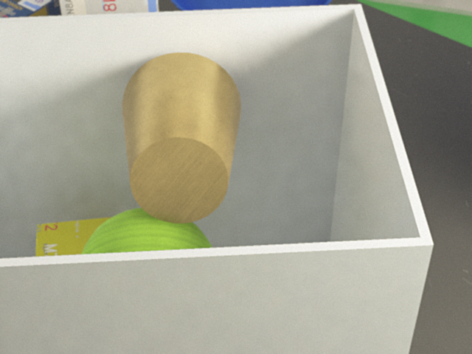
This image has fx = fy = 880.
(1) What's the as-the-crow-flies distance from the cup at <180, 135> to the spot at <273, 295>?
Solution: approximately 107mm
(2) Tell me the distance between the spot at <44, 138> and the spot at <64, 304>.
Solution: approximately 209mm
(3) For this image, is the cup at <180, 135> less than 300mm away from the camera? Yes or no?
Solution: no
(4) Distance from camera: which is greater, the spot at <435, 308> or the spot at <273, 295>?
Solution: the spot at <435, 308>
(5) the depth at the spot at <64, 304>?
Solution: approximately 414mm
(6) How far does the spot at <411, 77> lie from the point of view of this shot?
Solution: approximately 851mm
